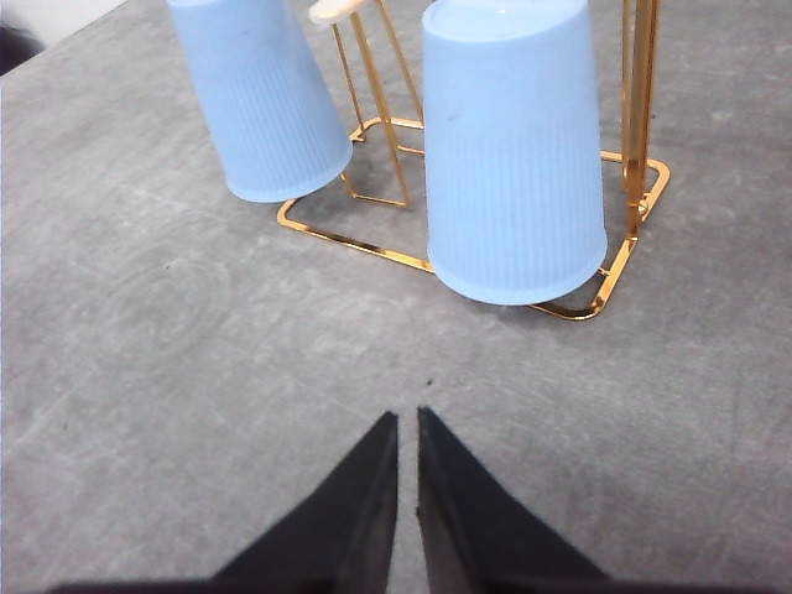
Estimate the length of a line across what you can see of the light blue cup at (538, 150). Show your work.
Real size ≈ 6.7 cm
Endpoints: (426, 154), (599, 148)
Size in pixels = √((599 - 426)² + (154 - 148)²) = 173 px
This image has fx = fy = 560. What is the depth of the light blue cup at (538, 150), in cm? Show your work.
Depth = focal length × real size / size in pixels = 560 × 6.7 / 173 = 21.7 cm
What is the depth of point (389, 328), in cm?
30.3
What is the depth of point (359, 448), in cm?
10.6
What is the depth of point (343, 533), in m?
0.077
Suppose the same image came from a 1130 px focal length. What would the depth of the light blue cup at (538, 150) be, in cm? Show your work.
Depth = focal length × real size / size in pixels = 1130 × 6.7 / 173 = 43.8 cm
